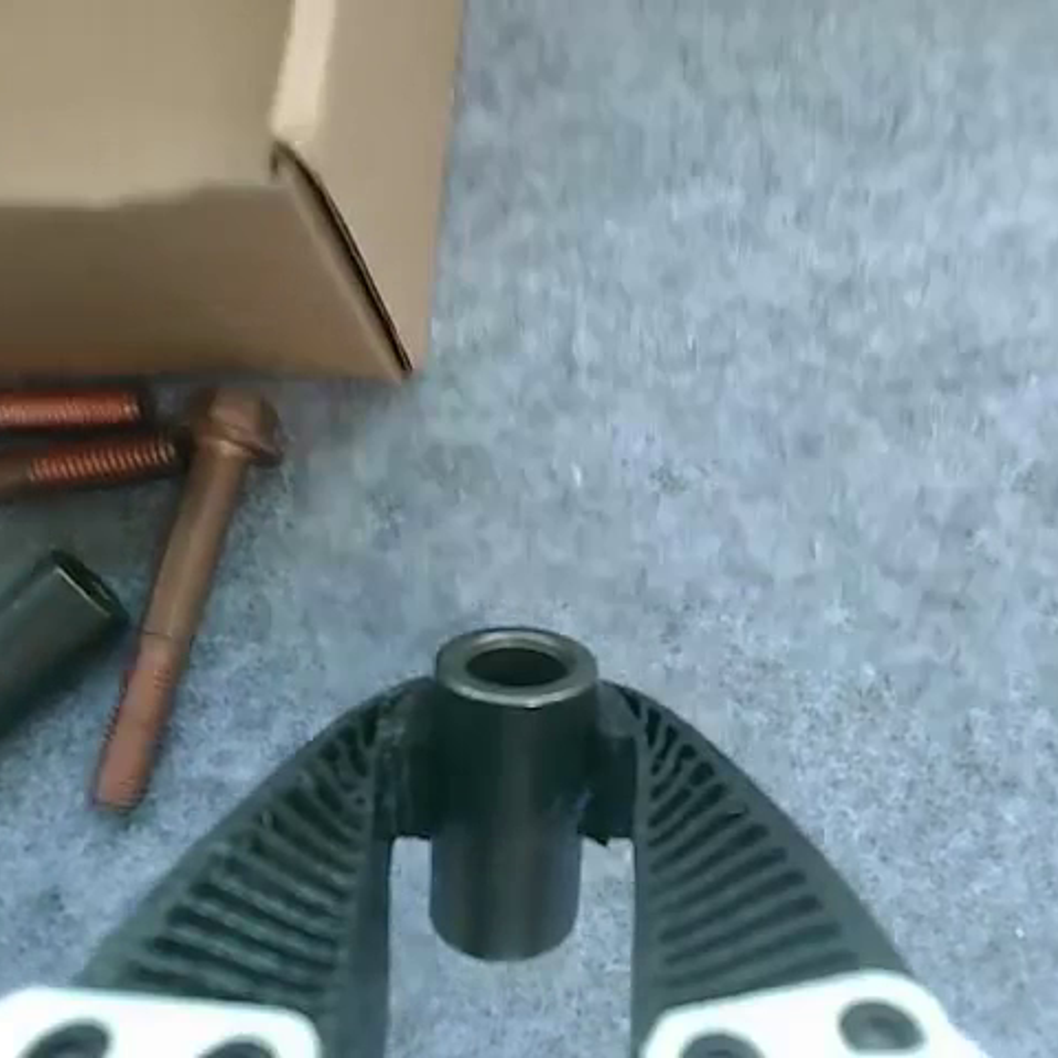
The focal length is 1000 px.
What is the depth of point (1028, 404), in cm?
18.3
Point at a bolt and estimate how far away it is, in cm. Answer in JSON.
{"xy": [173, 585], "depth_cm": 17.3}
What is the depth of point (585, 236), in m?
0.199
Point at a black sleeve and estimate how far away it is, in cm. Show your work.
Location: (505, 774)
Edge pixels: (516, 629), (516, 959)
Size in the image = 959 − 629 = 330 px
True size ≈ 3.8 cm
Depth = focal length × true size / size in the image = 1000 × 3.8 / 330 = 11.5 cm
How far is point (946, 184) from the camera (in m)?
0.198
